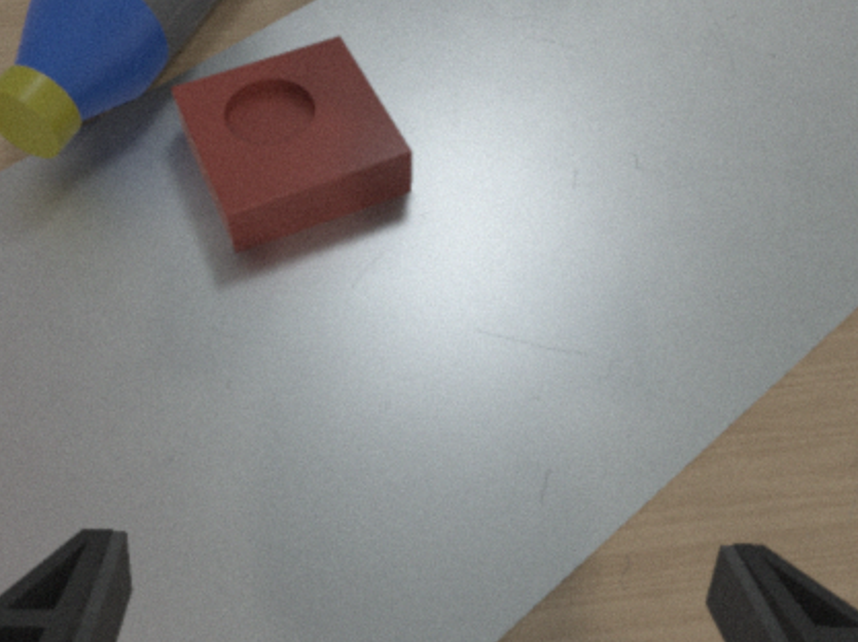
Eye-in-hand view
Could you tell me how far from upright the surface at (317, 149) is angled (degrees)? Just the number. 90
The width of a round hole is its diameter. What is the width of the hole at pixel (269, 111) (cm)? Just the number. 3.2
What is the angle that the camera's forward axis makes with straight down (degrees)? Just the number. 32
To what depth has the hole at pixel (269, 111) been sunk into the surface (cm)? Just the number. 0.6
